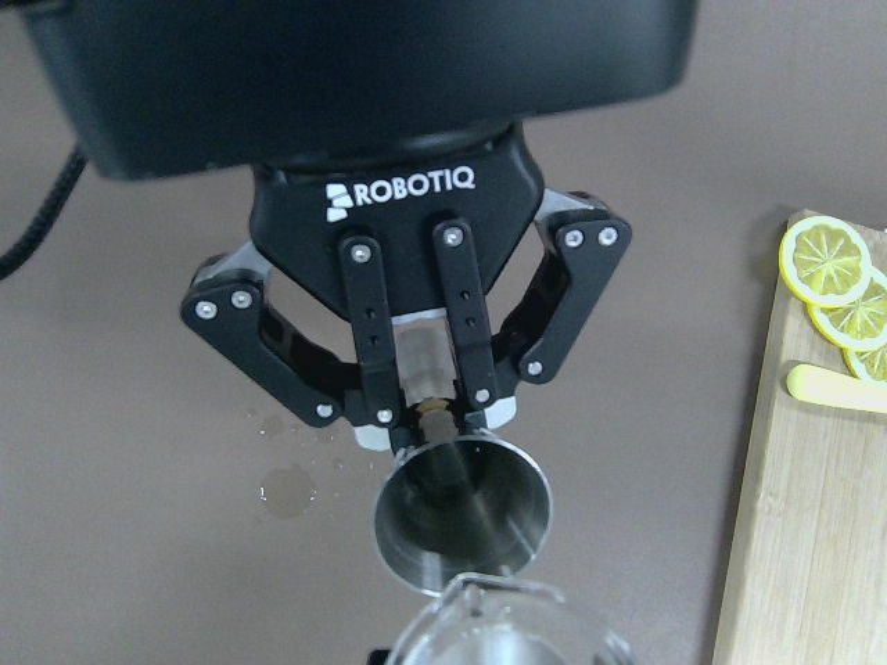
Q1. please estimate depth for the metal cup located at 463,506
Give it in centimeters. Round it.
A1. approx. 22 centimeters

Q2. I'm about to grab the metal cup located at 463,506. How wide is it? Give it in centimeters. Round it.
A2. approx. 6 centimeters

